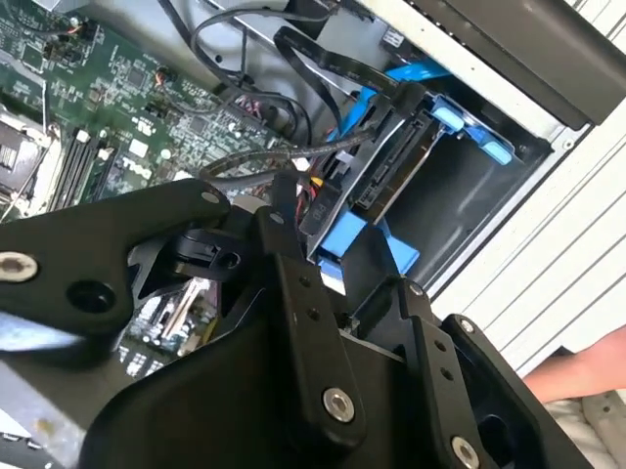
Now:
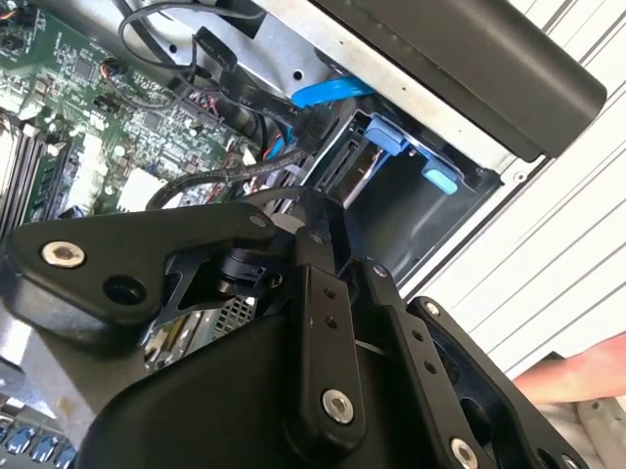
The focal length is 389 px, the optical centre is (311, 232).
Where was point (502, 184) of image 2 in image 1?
[552, 151]
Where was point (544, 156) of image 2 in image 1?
[589, 125]
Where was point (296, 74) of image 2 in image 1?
hidden
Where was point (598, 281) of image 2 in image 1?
[609, 268]
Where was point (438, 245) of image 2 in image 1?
[493, 212]
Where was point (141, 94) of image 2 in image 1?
[188, 100]
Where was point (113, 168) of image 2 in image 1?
[157, 172]
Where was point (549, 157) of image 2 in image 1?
[593, 125]
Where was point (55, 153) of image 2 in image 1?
[105, 158]
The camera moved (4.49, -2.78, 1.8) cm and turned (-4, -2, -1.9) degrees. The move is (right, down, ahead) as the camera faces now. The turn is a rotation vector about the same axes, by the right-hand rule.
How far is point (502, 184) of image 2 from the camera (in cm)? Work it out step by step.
In image 1: (552, 151)
Lens distortion: small
Corrected for the turn = (552, 151) rotated by (4, 2, 1.9) degrees = (579, 129)
Disparity in x = 579 − 502 = 77 px
Pixels from centre = 579 − 311 = 268 px
Depth = (focal length × move right − pixels from centre × move ahead) / disparity = (389 × 4.49 − 268 × 1.8) / 77 = (1746.61 − 482.4) / 77 = 1264.21 / 77 = 16.4 cm
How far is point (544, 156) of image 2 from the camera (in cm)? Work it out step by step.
In image 1: (589, 125)
Lens distortion: small
Corrected for the turn = (589, 125) rotated by (4, 2, 1.9) degrees = (620, 102)
Disparity in x = 620 − 544 = 76 px
Pixels from centre = 620 − 311 = 309 px
Depth = (focal length × move right − pixels from centre × move ahead) / disparity = (389 × 4.49 − 309 × 1.8) / 76 = (1746.61 − 556.2) / 76 = 1190.41 / 76 = 15.7 cm
